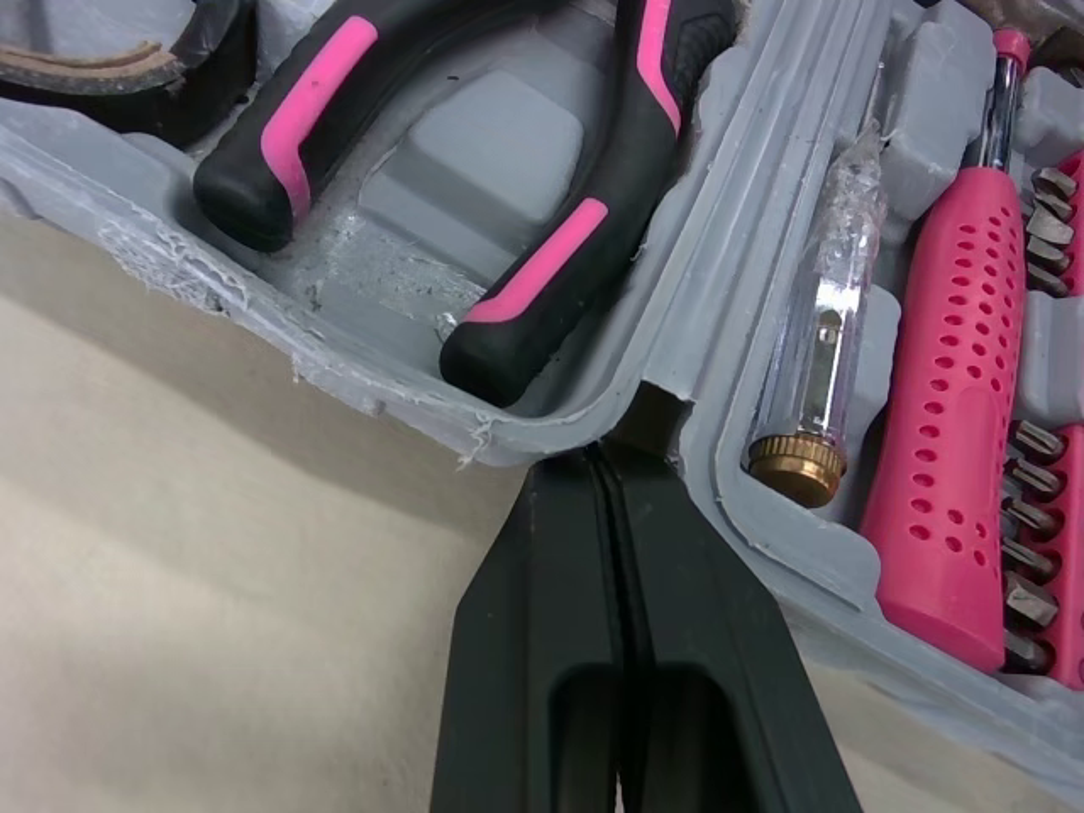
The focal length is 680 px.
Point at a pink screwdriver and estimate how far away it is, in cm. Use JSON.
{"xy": [932, 512], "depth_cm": 9.7}
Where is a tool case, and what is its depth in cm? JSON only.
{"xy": [464, 165], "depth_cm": 10.1}
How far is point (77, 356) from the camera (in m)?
0.09
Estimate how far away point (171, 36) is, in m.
0.09
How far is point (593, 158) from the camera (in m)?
0.10
